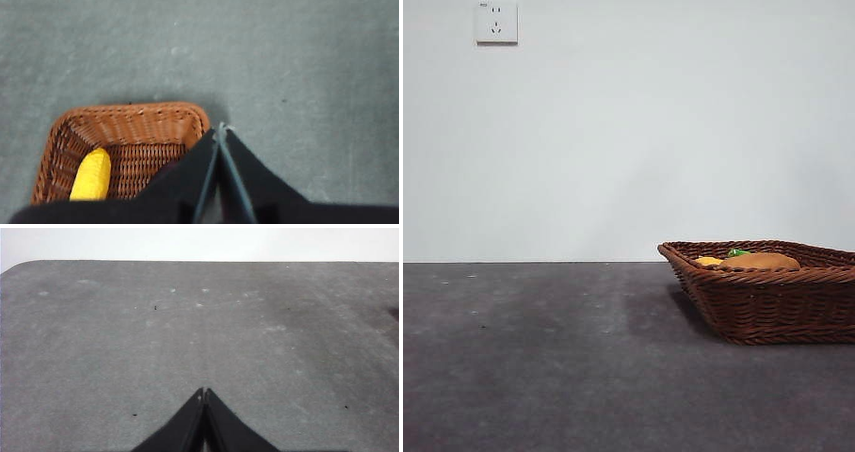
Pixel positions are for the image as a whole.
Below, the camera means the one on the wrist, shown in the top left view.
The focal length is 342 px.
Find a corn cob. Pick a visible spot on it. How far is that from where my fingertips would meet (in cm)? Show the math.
Where the fingertips would meet: pixel (223, 135), depth ≈ 13.4 cm
Corn cob: pixel (92, 173), depth ≈ 39.7 cm
Forward = object depth − fingertip depth = 39.7 − 13.4 = 26.3 cm
Right of the fingertips ≈ -15.0 cm
Down from the fingertips ≈ 9.5 cm
Total distance = √(forward² + right² + down²) = √(26.3² + (-15.0)² + 9.5²) = 31.7 cm
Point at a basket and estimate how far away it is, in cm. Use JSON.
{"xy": [126, 119], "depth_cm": 43.0}
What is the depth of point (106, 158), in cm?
41.2
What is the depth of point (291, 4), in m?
0.577
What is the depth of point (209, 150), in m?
0.106
